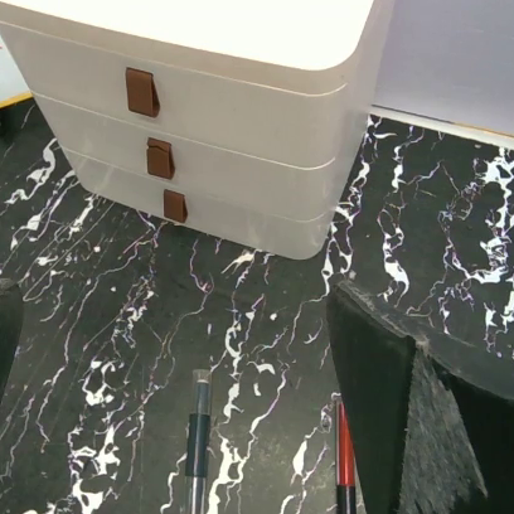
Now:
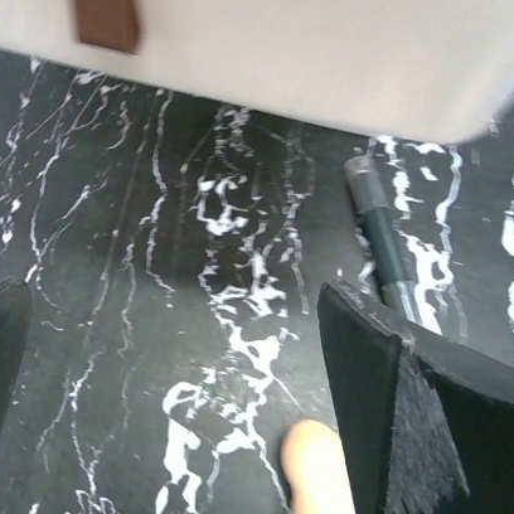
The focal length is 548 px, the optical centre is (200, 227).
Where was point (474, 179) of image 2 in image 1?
[289, 401]
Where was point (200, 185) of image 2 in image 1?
[91, 363]
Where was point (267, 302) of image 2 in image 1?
[106, 465]
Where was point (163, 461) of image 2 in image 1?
out of view
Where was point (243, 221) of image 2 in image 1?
[111, 397]
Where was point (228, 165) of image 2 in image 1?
[115, 351]
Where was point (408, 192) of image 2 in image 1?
[236, 401]
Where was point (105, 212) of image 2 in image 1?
[23, 369]
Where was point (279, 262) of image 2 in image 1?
[124, 436]
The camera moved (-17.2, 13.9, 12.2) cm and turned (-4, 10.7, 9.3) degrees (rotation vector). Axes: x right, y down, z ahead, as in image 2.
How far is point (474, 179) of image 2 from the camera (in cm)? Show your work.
In image 1: (289, 401)
Lens distortion: small
With the camera's turn undone = (289, 401) rotated by (4, -10.7, -9.3) degrees = (208, 349)
Disparity in x = 208 - 474 = -266 px
Pixels from centre = 208 - 200 = 8 px
Depth = (focal length * move right - pixels from centre * move ahead) / disparity = (548 * (-17.2) - 8 * 12.2) / (-266) = (-9425.6 - 97.6) / (-266) = -9523.2 / (-266) = 35.8 cm
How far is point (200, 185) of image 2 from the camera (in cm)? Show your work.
In image 1: (91, 363)
Lens distortion: small
With the camera's turn undone = (91, 363) rotated by (4, -10.7, -9.3) degrees = (4, 354)
Disparity in x = 4 - 200 = -196 px
Pixels from centre = 4 - 200 = -196 px
Depth = (focal length * move right - pixels from centre * move ahead) / disparity = (548 * (-17.2) - (-196) * 12.2) / (-196) = (-9425.6 - (-2391.2)) / (-196) = -7034.4 / (-196) = 35.9 cm
